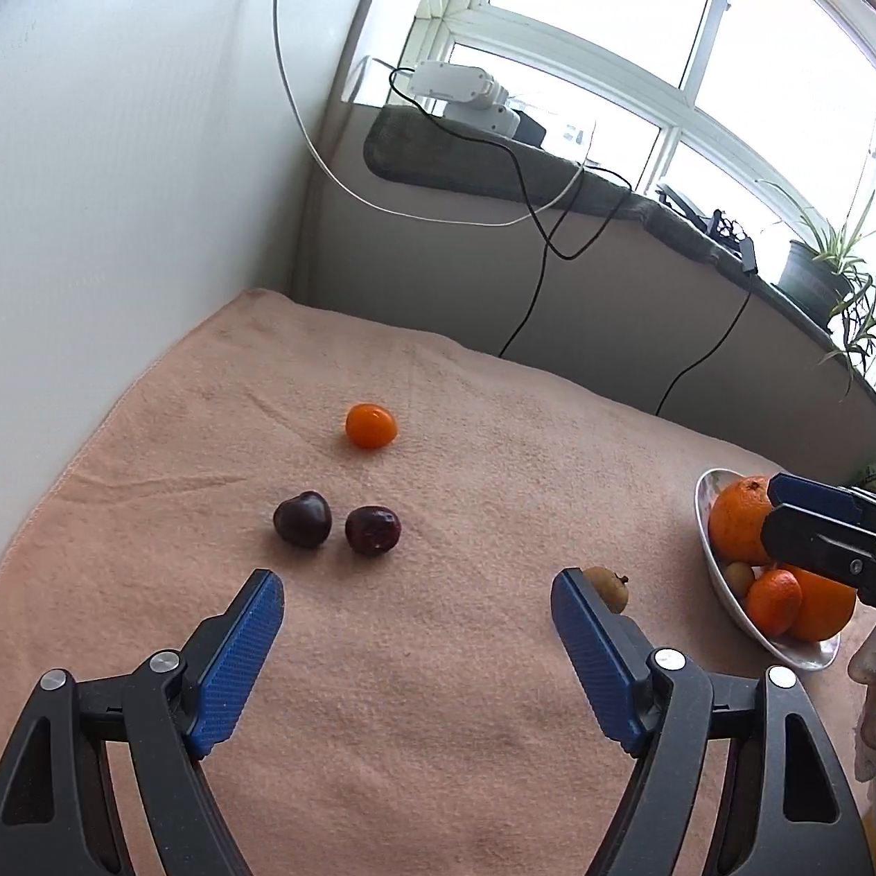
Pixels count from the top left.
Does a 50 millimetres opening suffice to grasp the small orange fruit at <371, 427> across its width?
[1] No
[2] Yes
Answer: [2] Yes
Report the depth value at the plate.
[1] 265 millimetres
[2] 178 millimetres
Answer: [1] 265 millimetres
